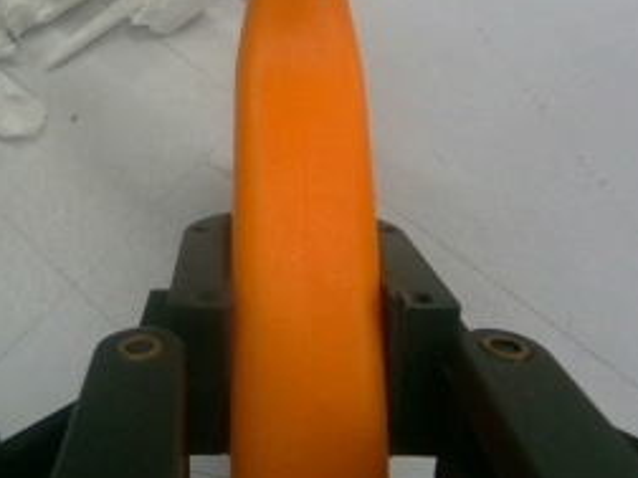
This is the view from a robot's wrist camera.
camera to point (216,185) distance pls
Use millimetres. 193 mm.
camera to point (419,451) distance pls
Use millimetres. 84 mm.
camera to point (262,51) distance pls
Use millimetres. 98 mm.
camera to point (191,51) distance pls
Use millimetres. 213 mm.
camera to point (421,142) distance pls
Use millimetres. 208 mm.
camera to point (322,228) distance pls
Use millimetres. 87 mm.
